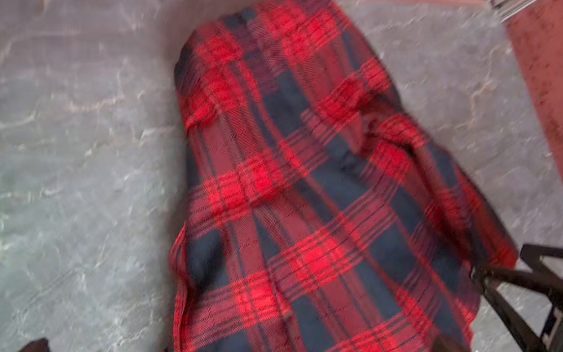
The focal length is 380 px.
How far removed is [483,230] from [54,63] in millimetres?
446

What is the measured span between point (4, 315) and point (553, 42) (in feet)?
2.689

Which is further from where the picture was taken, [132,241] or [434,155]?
[434,155]

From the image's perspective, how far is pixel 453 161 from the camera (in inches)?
16.48

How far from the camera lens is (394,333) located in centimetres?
32.3

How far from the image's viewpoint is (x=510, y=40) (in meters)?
0.723

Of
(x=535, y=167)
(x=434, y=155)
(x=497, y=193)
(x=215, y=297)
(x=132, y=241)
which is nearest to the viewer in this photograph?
(x=215, y=297)

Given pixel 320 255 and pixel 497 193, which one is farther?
pixel 497 193

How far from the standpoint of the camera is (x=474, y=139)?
562 mm

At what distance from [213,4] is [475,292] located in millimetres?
396

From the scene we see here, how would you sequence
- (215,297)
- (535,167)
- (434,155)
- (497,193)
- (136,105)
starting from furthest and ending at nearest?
(535,167), (497,193), (434,155), (136,105), (215,297)

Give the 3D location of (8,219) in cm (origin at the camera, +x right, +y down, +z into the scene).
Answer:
(-21.7, 3.2, 28.2)

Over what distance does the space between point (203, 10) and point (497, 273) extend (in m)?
0.363

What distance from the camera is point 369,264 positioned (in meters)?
0.345

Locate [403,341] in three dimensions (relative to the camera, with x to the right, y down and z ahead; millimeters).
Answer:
(92, 119, 323)

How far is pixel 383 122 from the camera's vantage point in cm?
40.6

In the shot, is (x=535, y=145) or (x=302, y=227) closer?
(x=302, y=227)

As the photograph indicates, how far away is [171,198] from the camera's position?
346mm

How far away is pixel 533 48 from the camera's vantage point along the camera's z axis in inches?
27.33

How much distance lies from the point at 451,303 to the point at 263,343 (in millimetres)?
193

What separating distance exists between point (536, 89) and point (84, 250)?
744 millimetres

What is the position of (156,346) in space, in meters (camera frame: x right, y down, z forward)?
(-0.105, 0.130, 0.316)

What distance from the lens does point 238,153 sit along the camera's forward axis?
322 mm
